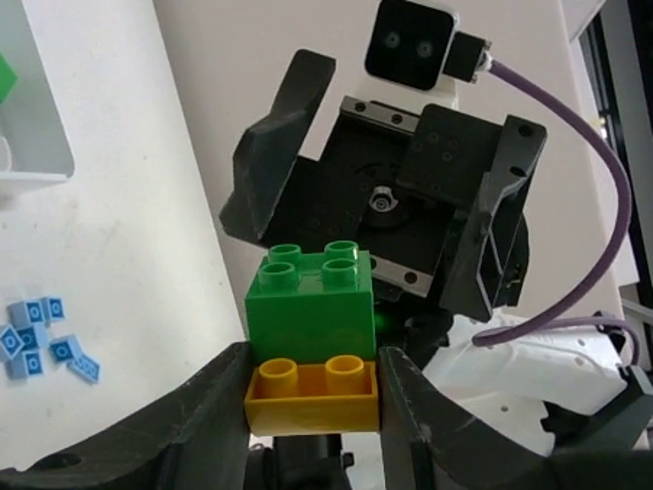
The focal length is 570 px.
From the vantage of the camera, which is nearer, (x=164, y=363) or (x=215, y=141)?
(x=164, y=363)

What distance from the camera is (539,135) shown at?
0.887ft

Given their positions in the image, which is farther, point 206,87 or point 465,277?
point 206,87

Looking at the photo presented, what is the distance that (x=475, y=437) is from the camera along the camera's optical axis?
82 millimetres

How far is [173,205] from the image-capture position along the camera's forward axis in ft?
2.221

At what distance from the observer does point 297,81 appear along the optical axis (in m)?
0.279

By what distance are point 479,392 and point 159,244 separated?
35.9 cm

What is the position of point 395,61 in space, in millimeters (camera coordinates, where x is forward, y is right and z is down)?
(313, 38, -98)

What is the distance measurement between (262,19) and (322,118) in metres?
0.161

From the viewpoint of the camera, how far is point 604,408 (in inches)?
17.64

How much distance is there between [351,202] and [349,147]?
0.042 metres

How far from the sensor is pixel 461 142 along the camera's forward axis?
0.287 metres

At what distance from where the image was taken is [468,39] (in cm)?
30.7

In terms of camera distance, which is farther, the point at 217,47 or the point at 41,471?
the point at 217,47

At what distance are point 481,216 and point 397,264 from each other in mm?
69

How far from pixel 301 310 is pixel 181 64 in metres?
0.781

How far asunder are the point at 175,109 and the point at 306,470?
0.504 metres

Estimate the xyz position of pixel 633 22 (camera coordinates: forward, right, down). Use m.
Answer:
(3.454, 1.857, -1.341)

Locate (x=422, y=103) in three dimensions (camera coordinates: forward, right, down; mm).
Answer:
(317, 53, -77)

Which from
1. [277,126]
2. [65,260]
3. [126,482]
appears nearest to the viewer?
[126,482]

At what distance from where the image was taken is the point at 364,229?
0.948 ft

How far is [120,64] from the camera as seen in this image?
24.92 inches

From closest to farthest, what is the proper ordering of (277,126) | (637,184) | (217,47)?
(277,126)
(217,47)
(637,184)
